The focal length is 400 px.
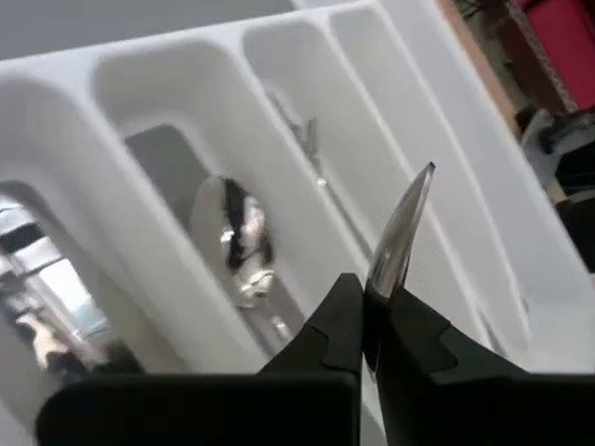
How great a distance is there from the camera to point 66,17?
0.519 feet

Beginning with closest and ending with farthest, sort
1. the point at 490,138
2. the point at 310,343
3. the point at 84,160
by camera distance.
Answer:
the point at 310,343
the point at 84,160
the point at 490,138

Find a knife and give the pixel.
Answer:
(399, 233)

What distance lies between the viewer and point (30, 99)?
10.5 centimetres

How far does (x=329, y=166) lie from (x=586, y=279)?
0.222m

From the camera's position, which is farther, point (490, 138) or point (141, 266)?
point (490, 138)

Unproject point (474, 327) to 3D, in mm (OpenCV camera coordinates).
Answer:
(99, 59, 218)

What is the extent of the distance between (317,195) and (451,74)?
181mm

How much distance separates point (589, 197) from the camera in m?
0.309

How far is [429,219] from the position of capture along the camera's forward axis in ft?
0.692

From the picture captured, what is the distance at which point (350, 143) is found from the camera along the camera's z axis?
206 mm

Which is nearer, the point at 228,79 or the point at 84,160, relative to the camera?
the point at 84,160

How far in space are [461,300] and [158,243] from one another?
0.172 m

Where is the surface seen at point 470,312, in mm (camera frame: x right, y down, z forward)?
(98, 51, 219)

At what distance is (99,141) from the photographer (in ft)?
0.366

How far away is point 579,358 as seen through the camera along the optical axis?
247mm

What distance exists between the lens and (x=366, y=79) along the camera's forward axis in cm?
25.1
